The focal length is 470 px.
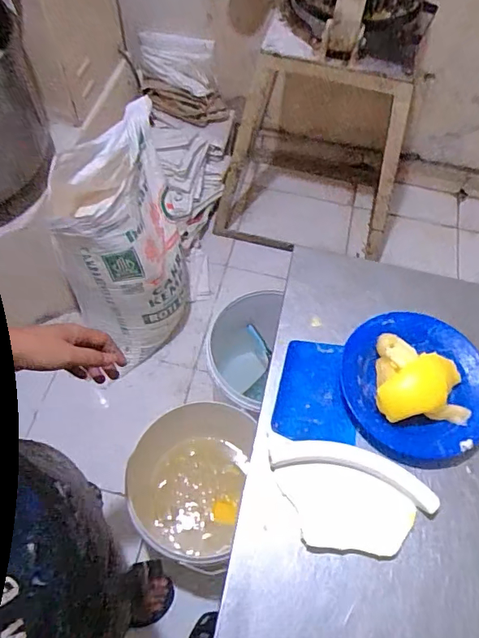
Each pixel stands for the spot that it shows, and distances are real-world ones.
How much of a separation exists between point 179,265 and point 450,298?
839 millimetres

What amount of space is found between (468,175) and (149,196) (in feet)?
4.325

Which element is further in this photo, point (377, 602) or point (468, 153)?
point (468, 153)

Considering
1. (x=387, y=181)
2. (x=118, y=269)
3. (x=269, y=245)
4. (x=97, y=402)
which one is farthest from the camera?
(x=269, y=245)

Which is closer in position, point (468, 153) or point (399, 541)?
point (399, 541)

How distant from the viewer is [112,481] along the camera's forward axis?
56.02 inches

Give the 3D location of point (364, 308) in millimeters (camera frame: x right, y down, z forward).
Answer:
(155, -14, 589)

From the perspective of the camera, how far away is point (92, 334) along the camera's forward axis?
0.552m

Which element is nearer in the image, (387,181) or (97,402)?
(387,181)

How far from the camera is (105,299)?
1.197 meters

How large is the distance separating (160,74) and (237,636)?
68.61 inches

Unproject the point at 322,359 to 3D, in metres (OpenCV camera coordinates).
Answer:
(0.094, 0.045, 0.536)

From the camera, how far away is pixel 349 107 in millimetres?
1607

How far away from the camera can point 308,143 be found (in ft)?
5.998

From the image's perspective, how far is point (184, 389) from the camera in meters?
1.513

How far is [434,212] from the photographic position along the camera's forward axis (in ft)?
6.452

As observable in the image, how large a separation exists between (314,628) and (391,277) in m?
0.400

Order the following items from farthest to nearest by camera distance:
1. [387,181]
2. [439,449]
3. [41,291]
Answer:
[387,181] → [41,291] → [439,449]

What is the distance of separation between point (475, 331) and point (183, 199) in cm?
121.2

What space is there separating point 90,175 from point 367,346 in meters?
0.900

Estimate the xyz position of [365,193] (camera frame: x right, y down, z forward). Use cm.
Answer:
(49.9, -49.6, 187.4)

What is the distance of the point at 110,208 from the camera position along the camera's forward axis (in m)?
0.957

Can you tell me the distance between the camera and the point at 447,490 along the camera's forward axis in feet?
1.575
